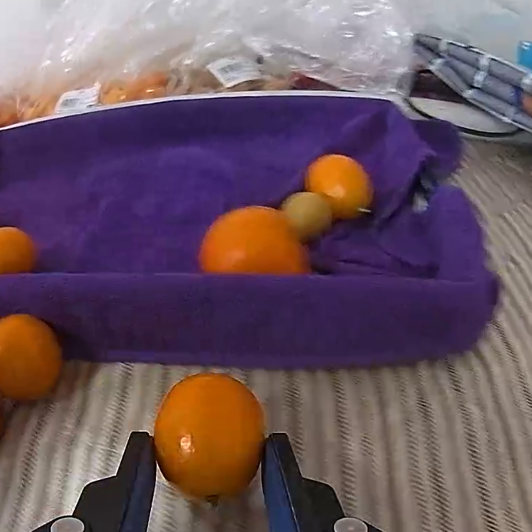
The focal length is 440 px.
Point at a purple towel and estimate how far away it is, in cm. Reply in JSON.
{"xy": [171, 305], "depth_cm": 15.1}
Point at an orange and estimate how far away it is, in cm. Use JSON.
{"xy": [209, 444], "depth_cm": 10.7}
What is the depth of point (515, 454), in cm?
12.2
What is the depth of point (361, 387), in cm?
15.2
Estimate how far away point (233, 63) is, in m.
0.341
